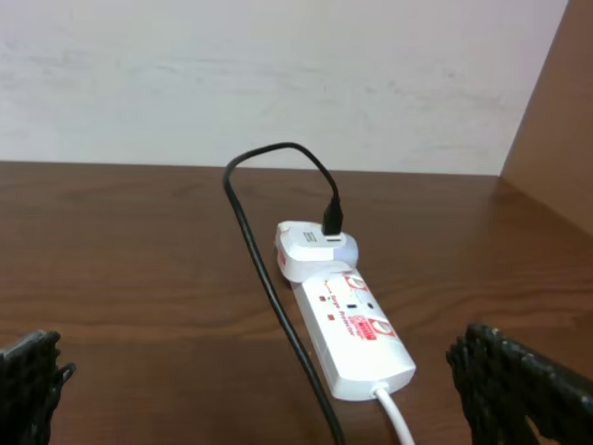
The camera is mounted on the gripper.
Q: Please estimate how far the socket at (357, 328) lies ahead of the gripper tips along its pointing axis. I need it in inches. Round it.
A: 7 in
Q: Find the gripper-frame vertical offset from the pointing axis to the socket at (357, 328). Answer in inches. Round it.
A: Down 5 in
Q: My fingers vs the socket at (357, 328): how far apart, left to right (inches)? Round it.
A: Right 3 in
